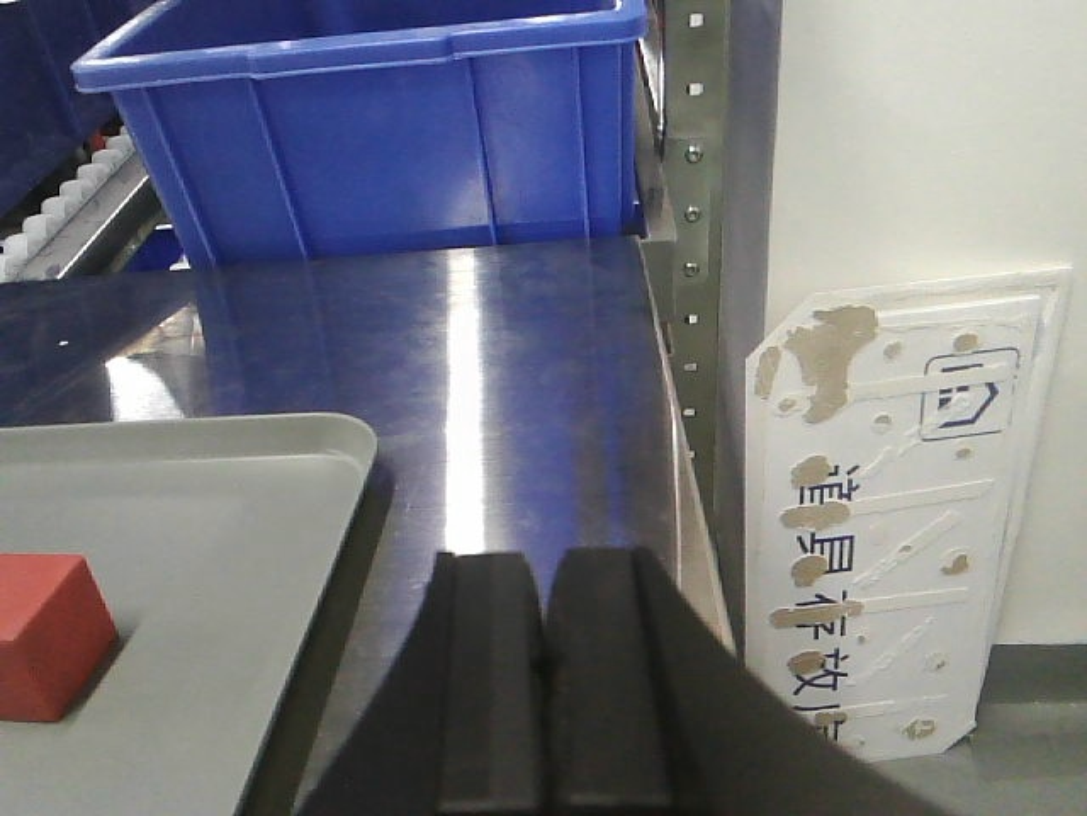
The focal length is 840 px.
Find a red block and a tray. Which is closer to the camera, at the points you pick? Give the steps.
Red block: pixel (48, 633), depth ≈ 25.6 cm
Tray: pixel (202, 527), depth ≈ 33.9 cm
Depths: 25.6 < 33.9
Closer: red block
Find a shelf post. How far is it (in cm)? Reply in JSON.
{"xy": [700, 255], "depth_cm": 71.6}
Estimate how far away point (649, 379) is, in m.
0.408
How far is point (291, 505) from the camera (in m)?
0.347
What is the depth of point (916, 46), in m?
0.698
